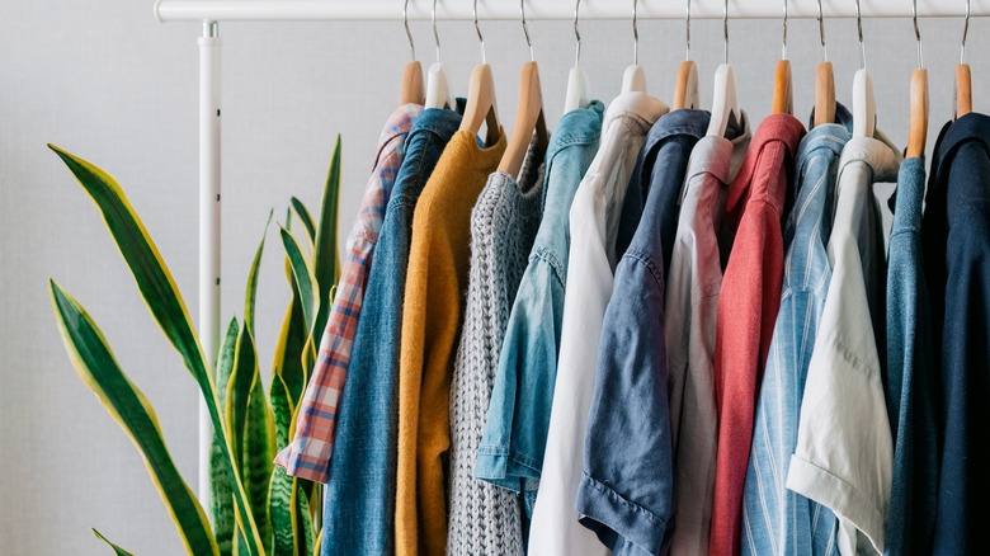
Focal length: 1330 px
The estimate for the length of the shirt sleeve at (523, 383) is 22 cm.
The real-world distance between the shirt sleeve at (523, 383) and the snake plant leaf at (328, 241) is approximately 49 cm.
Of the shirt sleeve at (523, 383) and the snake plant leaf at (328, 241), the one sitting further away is the snake plant leaf.
